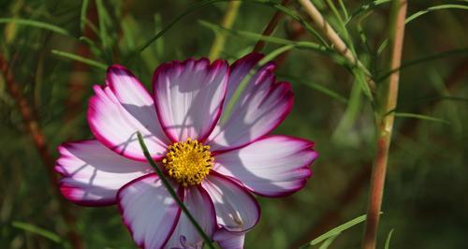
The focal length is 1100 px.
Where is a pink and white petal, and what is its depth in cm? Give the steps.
Pixel: (270, 165)
Edges: (213, 168), (314, 159)
Size in the image = sqrt((314 - 213)^2 + (168 - 159)^2) = 101 px
True size ≈ 2.9 cm
Depth = focal length * true size / size in the image = 1100 * 2.9 / 101 = 31.6 cm
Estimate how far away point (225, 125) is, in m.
0.316
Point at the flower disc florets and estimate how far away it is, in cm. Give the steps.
Pixel: (188, 162)
Edges: (163, 161), (212, 162)
Size in the image = sqrt((212 - 163)^2 + (162 - 161)^2) = 49 px
True size ≈ 1.4 cm
Depth = focal length * true size / size in the image = 1100 * 1.4 / 49 = 31.4 cm
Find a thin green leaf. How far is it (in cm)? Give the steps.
Pixel: (267, 37)
Edges: (200, 24), (333, 51)
Size in the image = sqrt((333 - 200)^2 + (51 - 24)^2) = 136 px
True size ≈ 3.4 cm
Depth = focal length * true size / size in the image = 1100 * 3.4 / 136 = 27.5 cm
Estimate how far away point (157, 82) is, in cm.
30.7
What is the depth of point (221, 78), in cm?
30.5
